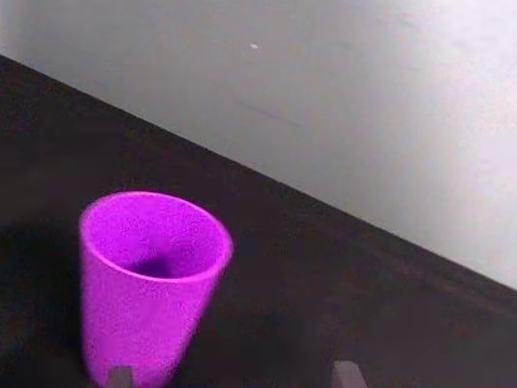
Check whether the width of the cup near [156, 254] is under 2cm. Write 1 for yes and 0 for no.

0

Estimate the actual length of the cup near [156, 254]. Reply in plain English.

The estimate for the length of the cup near [156, 254] is 9.5cm.

